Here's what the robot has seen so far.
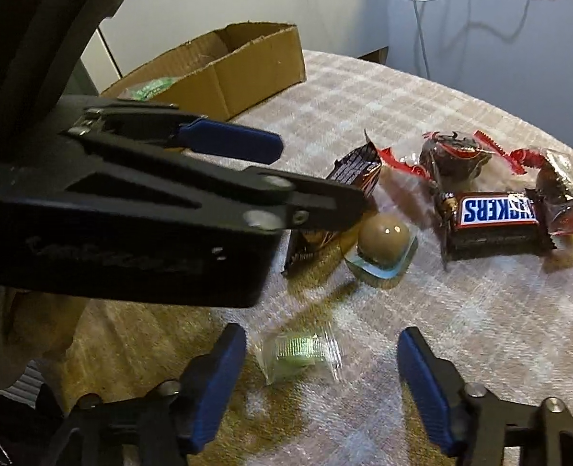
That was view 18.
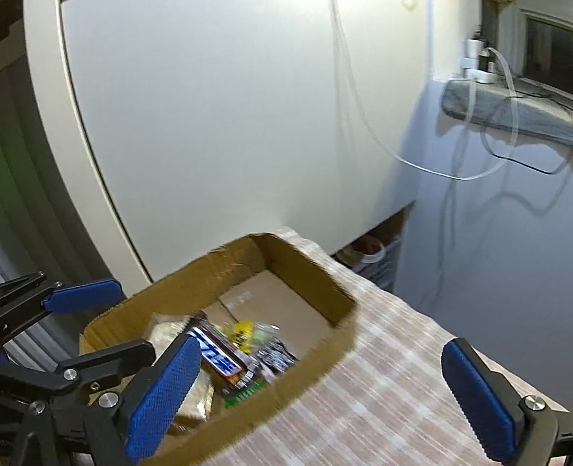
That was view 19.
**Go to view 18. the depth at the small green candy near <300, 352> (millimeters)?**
121 mm

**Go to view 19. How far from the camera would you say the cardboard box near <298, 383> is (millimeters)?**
234 mm

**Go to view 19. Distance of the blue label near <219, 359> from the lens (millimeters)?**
236 mm

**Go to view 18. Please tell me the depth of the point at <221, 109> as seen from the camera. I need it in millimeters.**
251 mm

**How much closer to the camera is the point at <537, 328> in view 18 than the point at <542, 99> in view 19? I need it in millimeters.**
331 mm

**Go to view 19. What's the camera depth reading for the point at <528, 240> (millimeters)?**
479 mm

